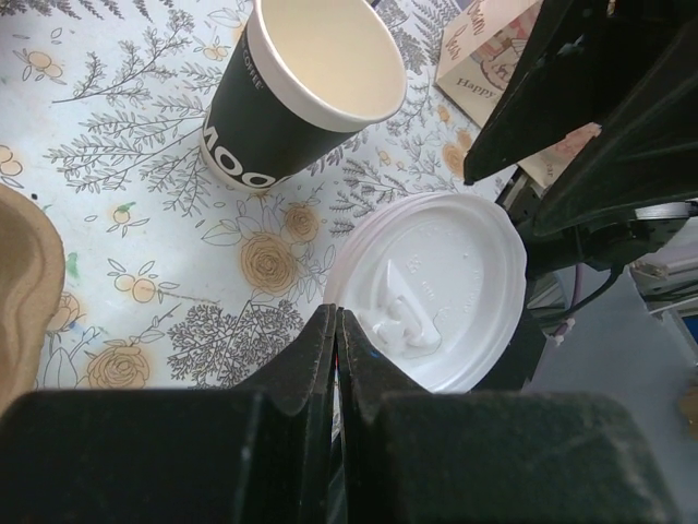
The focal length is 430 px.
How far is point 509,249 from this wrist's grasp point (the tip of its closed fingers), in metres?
0.083

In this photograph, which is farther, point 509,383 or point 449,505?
point 509,383

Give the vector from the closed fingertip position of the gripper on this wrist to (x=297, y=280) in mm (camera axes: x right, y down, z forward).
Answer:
(-27, -9, 132)

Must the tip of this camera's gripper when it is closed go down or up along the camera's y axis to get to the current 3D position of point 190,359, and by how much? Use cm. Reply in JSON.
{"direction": "down", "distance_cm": 3.2}

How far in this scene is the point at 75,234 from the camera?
0.211 m

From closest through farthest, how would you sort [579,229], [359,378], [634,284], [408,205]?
[359,378] < [408,205] < [579,229] < [634,284]

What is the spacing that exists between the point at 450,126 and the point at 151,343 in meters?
0.376

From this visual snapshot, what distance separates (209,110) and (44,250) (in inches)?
4.81

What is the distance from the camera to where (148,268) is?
227 mm

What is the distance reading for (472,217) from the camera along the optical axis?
172 millimetres

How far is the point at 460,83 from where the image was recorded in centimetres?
45.5

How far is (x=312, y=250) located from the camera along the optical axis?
0.296 m

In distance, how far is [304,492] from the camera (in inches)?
2.42

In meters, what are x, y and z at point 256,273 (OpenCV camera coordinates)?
(-0.052, 0.005, 0.265)

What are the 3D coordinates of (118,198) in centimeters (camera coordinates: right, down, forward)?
(-11.9, -3.6, 22.8)

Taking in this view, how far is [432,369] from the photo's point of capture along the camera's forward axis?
18.7 centimetres

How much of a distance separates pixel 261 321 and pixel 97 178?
0.118 m

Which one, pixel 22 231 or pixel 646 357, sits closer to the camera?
pixel 22 231

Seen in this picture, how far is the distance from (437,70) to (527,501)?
517 mm

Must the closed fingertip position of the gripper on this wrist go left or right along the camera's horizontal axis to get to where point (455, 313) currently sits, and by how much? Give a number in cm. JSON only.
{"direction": "right", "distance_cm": 5.1}

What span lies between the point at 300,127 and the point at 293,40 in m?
0.037

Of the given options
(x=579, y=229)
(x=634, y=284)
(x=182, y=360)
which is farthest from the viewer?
(x=634, y=284)

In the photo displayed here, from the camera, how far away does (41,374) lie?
186mm

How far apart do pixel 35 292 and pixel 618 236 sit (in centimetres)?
39.9

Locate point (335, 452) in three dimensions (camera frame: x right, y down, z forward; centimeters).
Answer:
(-0.1, 4.6, 10.4)

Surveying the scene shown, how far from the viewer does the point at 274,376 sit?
0.279ft

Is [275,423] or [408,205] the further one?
[408,205]
